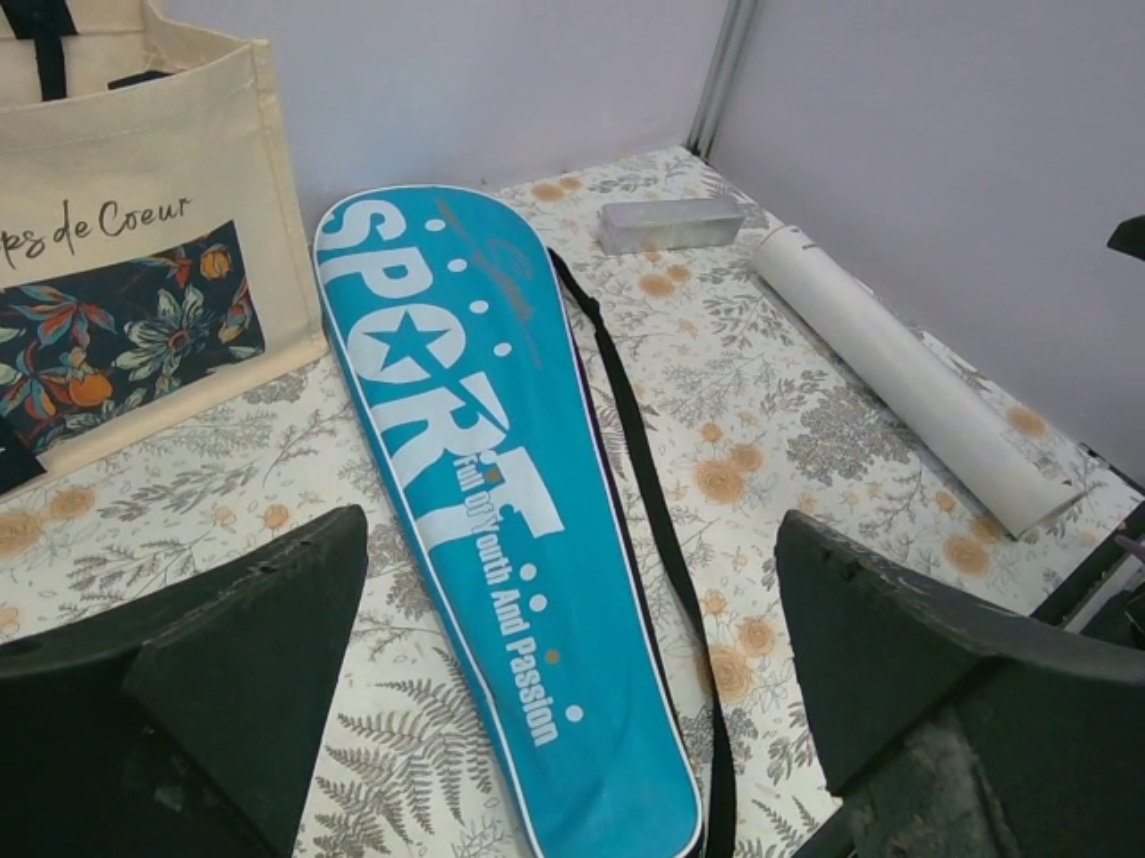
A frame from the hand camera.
Does the width of the white tube exceed 9cm?

No

Measure the white tube for me, longest side.

38.8cm

How far away from the viewer does the black strap @ [721, 814] sit?

42.8cm

Give the 3D distance separating the black strap @ [721, 814] and the white tube @ [949, 415].

41.2cm

